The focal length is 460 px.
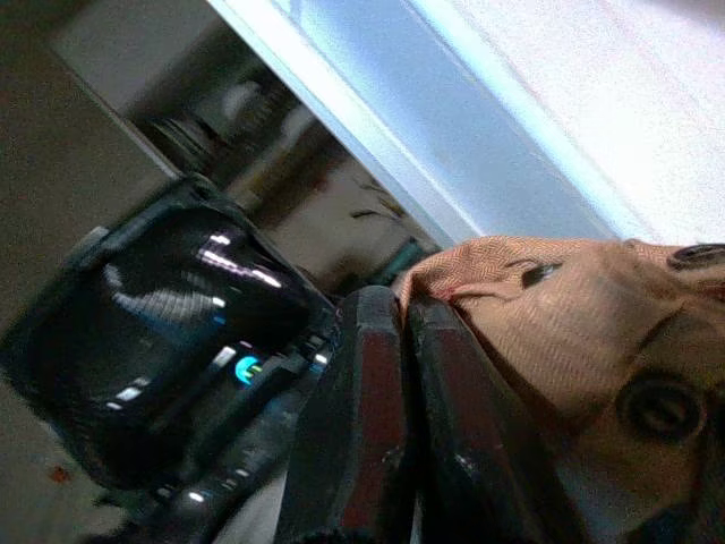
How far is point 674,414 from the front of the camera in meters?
0.076

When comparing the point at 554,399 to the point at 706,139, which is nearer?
the point at 554,399

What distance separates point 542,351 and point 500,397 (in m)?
0.021

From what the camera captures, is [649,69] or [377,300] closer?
[377,300]

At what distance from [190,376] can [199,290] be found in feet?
0.509

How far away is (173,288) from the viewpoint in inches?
31.15

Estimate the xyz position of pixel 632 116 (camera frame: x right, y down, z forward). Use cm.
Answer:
(13.5, -7.4, 22.6)

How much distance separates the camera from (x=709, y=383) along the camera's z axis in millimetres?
75

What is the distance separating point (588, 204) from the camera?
0.224 metres

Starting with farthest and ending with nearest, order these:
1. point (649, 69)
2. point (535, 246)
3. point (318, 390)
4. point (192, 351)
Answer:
point (192, 351), point (649, 69), point (535, 246), point (318, 390)

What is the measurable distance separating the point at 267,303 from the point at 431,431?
0.772 meters

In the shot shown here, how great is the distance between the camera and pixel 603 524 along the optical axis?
0.260 feet

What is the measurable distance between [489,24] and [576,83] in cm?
5.1

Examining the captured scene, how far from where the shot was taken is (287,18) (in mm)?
315

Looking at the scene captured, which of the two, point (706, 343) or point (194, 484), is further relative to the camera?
point (194, 484)

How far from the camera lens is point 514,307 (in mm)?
88

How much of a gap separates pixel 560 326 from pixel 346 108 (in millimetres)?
283

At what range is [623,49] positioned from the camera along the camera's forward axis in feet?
0.737

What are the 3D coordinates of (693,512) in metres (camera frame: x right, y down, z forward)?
(0.055, 0.041, 0.076)

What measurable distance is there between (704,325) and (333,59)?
0.298m

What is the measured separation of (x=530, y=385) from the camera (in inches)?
3.23

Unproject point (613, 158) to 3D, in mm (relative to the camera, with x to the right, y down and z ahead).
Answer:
(125, -53, 225)

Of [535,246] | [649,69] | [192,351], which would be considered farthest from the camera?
[192,351]
